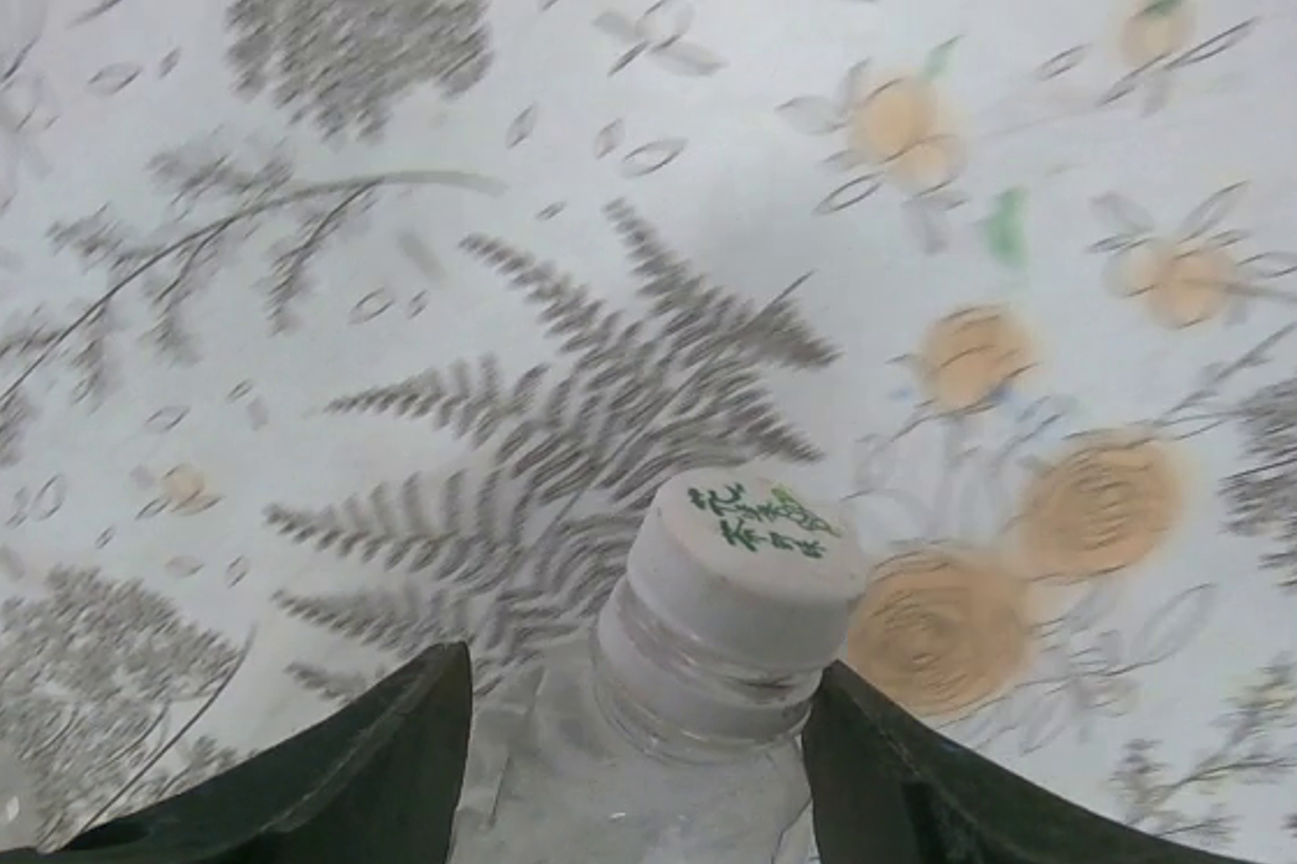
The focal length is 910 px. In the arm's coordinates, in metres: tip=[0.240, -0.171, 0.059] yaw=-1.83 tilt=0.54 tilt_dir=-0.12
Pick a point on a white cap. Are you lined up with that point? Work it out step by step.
White cap: at (746, 570)
Going straight down, the gripper lands at: (635, 671)
Error right in the image ≈ 0.016 m
Error up in the image ≈ 0.029 m
Image right, in the arm's axes = (cos(yaw), sin(yaw)) = (cos(-1.83), sin(-1.83)) = (-0.256, -0.967)
Image up, in the arm's axes = (-sin(yaw), cos(yaw)) = (0.967, -0.256)
Move = error right × image right + error up × image up = 0.016 × (-0.256, -0.967) + 0.029 × (0.967, -0.256) = (0.024, -0.023) m
Target = tip + move = (0.240, -0.171) + (0.024, -0.023) = (0.264, -0.194) m
Distance to move = √(0.024² + (-0.023)²) = 0.033 m
Lined up (within 0.02 m)? 0.033 ≥ 0.02, so no
